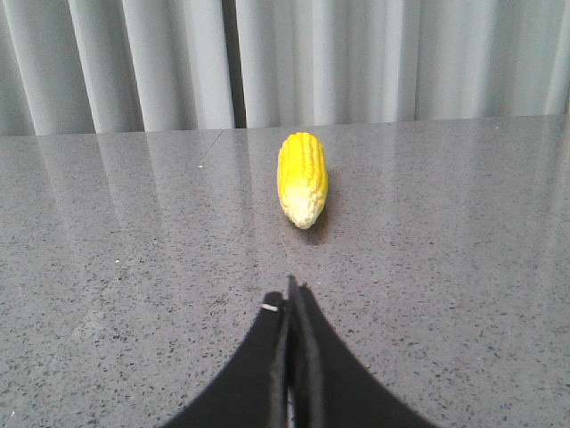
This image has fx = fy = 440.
Depth ordering question: the corn at (x=303, y=178) in front of pixel (x=223, y=205) relative to the camera? True or false?
Answer:
true
Q: distance between the corn at (x=303, y=178) and pixel (x=330, y=278)? No need to be exact.
Answer:
0.10 meters
How much is the distance from pixel (x=21, y=45) to pixel (x=141, y=408)? No need to be exact.
Answer:
0.69 meters
Which is closer: pixel (x=330, y=278), pixel (x=418, y=399)?
Answer:
pixel (x=418, y=399)
i need the depth for pixel (x=21, y=45)
No need to be exact.
Answer:
0.69 meters
